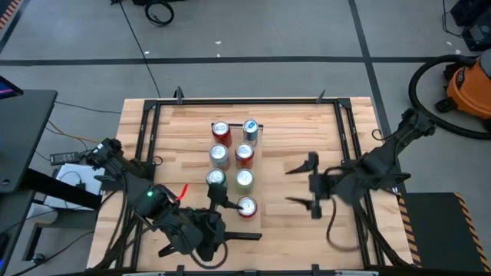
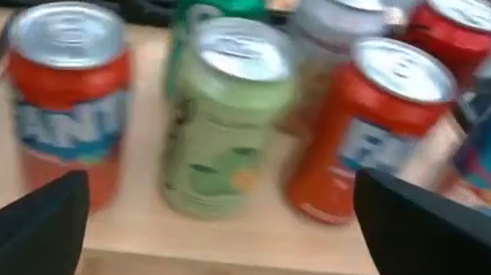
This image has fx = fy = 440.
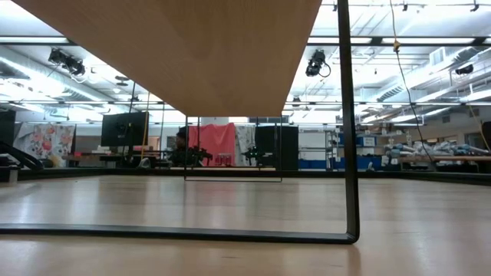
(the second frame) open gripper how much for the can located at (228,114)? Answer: 5.7 centimetres
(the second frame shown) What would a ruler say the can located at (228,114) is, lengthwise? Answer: 12.8 centimetres
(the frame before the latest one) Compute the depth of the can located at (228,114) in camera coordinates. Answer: 22.3 centimetres
